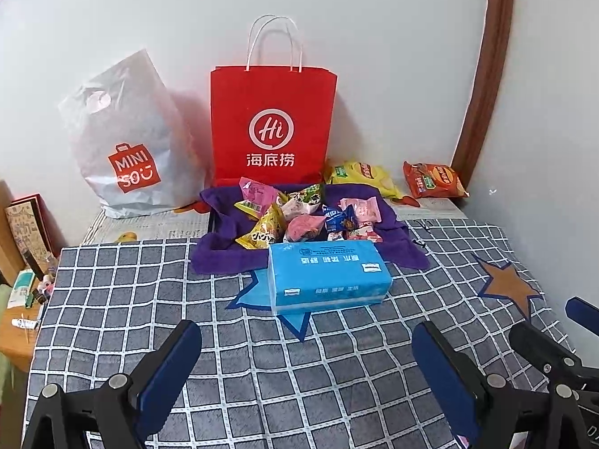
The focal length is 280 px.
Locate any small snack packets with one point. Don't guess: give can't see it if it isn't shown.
(306, 216)
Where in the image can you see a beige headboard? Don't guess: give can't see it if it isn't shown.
can't see it
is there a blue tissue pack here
yes
